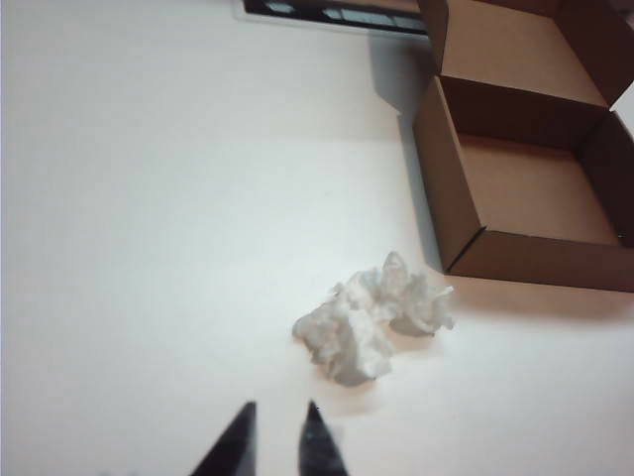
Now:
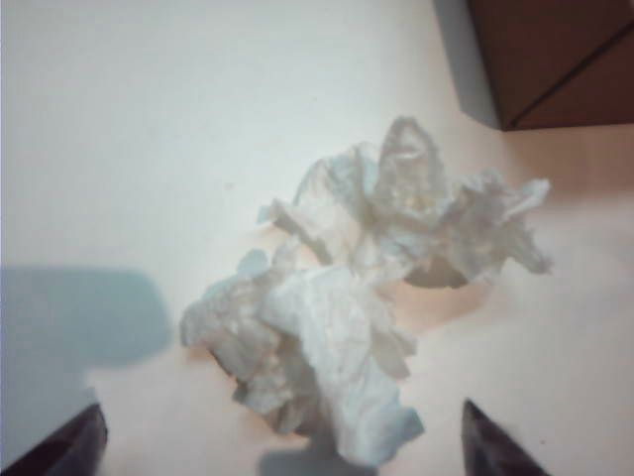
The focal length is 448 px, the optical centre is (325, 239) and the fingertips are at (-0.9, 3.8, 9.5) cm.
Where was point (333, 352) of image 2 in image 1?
[359, 333]
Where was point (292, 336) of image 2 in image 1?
[343, 324]
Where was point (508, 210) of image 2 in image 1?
[434, 295]
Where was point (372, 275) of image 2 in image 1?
[377, 318]
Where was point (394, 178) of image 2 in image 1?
[388, 275]
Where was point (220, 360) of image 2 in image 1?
[308, 342]
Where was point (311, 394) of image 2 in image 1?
[347, 351]
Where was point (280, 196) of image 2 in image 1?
[340, 281]
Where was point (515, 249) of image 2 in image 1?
[439, 316]
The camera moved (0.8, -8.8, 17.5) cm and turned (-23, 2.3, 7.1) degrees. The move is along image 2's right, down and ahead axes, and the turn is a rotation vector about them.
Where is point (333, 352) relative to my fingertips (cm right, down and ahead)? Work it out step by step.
In image 1: (359, 333)
Lens distortion: small
Corrected for the turn = (359, 333) rotated by (23, -2.3, -7.1) degrees = (341, 147)
Parallax in y = 147 - 352 = -205 px
Pixels from centre = 147 - 239 = -92 px
Depth = (focal length · move down - pixels from centre · move ahead) / parallax = (448 · (-8.8) - (-92) · 17.5) / (-205) = (-3942.4 - (-1610)) / (-205) = -2332.4 / (-205) = 11.4 cm
Right of the camera = (x - centre x) · depth / focal length = (333 - 325) · 11.4 / 448 = 0.2 cm
Down from the camera = (y - centre y) · depth / focal length = (352 - 239) · 11.4 / 448 = 2.9 cm
Offset = (right, down, depth) - fingertips = (0.2, 2.9, 11.4) - (-0.9, 3.8, 9.5) = (1.1, -0.9, 1.9) cm
Would closing now pinch that exact spot? no
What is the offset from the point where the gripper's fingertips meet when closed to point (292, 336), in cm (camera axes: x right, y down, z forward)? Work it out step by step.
In image 1: (343, 324)
Lens distortion: small
Corrected for the turn = (343, 324) rotated by (23, -2.3, -7.1) degrees = (324, 140)
Parallax in y = 140 - 336 = -196 px
Pixels from centre = 140 - 239 = -99 px
Depth = (focal length · move down - pixels from centre · move ahead) / parallax = (448 · (-8.8) - (-99) · 17.5) / (-196) = (-3942.4 - (-1732.5)) / (-196) = -2209.9 / (-196) = 11.3 cm
Right of the camera = (x - centre x) · depth / focal length = (292 - 325) · 11.3 / 448 = -0.8 cm
Down from the camera = (y - centre y) · depth / focal length = (336 - 239) · 11.3 / 448 = 2.4 cm
Offset = (right, down, depth) - fingertips = (-0.8, 2.4, 11.3) - (-0.9, 3.8, 9.5) = (0.1, -1.4, 1.8) cm
Would closing now pinch that exact spot? no
